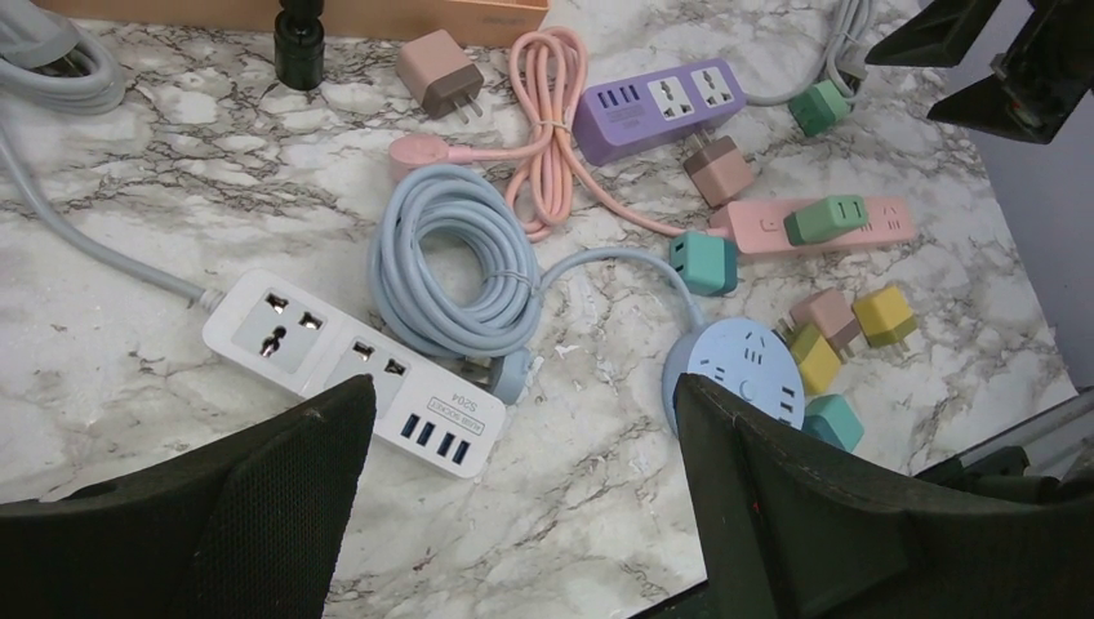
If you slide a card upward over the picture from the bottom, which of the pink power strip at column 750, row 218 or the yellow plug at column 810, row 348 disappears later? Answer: The pink power strip.
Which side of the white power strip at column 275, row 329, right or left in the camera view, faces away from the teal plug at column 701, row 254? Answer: Left.
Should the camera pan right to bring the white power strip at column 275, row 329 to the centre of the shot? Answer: No.
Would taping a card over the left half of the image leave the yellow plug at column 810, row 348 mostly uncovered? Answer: Yes.
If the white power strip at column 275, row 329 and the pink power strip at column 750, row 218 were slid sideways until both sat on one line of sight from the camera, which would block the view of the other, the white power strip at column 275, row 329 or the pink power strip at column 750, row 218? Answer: The white power strip.
